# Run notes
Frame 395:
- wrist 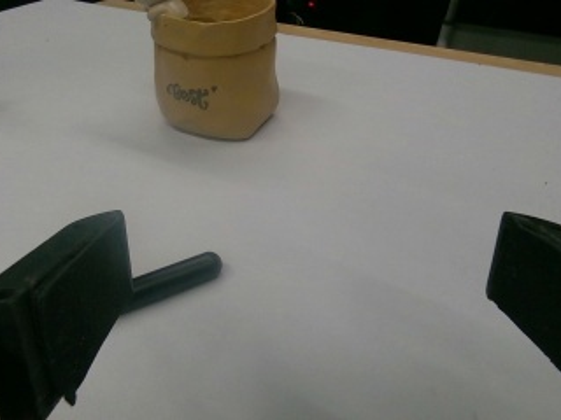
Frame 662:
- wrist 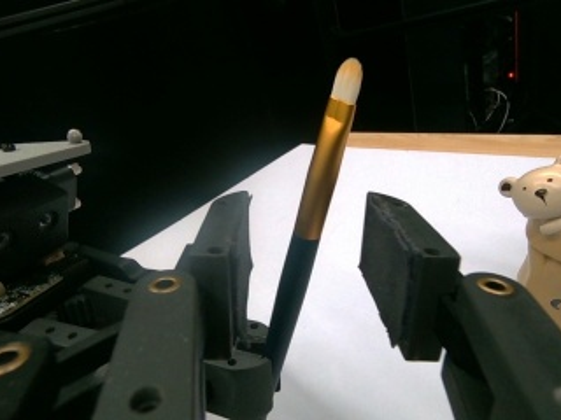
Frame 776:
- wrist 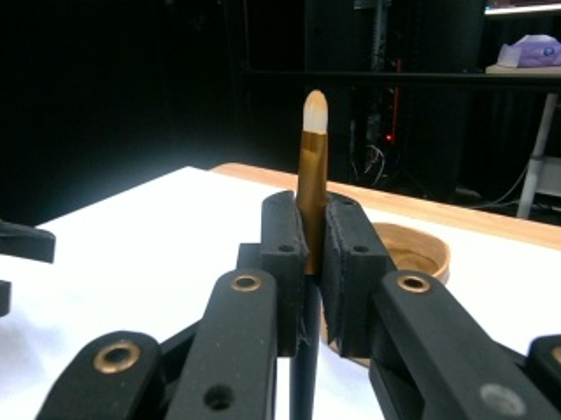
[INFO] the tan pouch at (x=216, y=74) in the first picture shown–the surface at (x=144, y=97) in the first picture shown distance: 5 inches.
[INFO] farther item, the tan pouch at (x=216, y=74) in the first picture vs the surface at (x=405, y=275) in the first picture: The tan pouch at (x=216, y=74) in the first picture.
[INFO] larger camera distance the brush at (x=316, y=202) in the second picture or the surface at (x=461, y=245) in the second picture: The surface at (x=461, y=245) in the second picture.
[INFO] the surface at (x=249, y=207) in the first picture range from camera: 8 inches.
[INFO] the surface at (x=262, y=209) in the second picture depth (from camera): 19 inches.
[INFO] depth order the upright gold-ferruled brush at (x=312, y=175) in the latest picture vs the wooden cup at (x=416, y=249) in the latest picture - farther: The wooden cup.
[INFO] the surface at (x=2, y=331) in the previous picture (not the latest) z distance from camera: 5 inches.
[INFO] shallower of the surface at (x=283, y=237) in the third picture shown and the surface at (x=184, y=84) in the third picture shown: The surface at (x=283, y=237) in the third picture shown.
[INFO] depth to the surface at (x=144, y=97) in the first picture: 12 inches.
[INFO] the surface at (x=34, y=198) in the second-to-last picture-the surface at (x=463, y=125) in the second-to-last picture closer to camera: The surface at (x=34, y=198) in the second-to-last picture.
